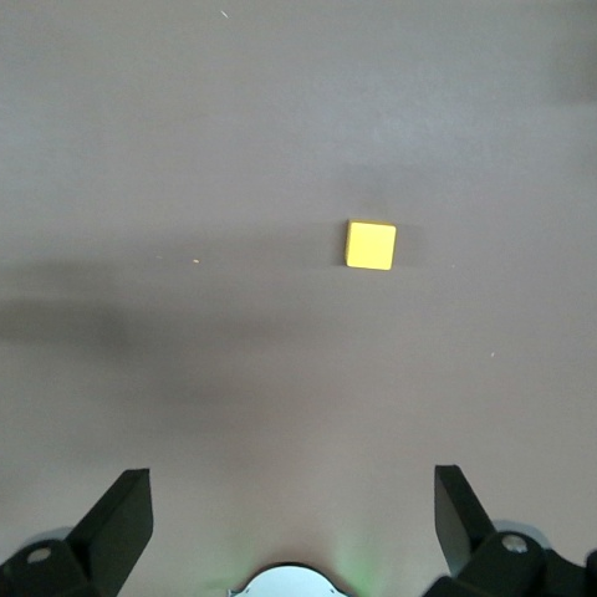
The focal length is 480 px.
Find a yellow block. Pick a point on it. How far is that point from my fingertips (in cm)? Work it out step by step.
Where the fingertips would meet: pixel (293, 475), depth ≈ 16.4 cm
Yellow block: pixel (370, 239), depth ≈ 53.7 cm
Forward = object depth − fingertip depth = 53.7 − 16.4 = 37.3 cm
Right of the fingertips ≈ 6.1 cm
Down from the fingertips ≈ -12.8 cm
Straight-line distance = √(forward² + right² + down²) = √(37.3² + 6.1² + (-12.8)²) = 39.9 cm
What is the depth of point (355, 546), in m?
0.699
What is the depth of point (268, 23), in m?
0.519
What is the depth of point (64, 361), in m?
0.624
